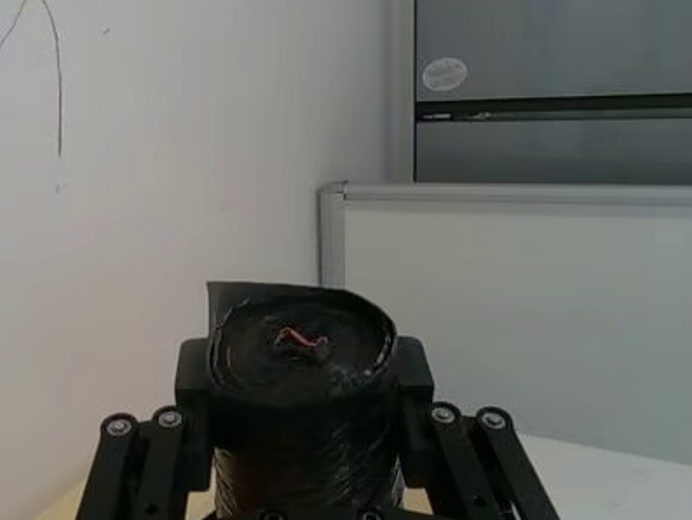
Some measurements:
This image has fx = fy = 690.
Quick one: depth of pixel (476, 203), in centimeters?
86.6
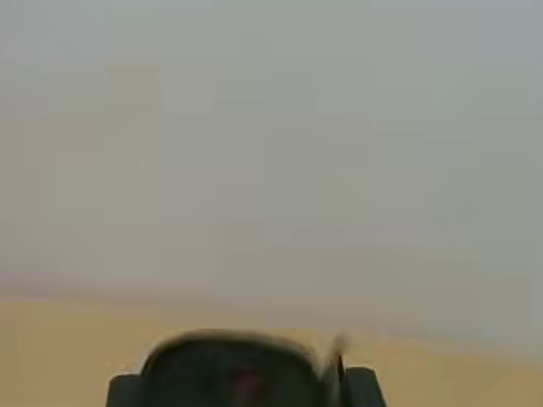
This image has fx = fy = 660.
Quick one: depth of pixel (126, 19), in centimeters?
32.0
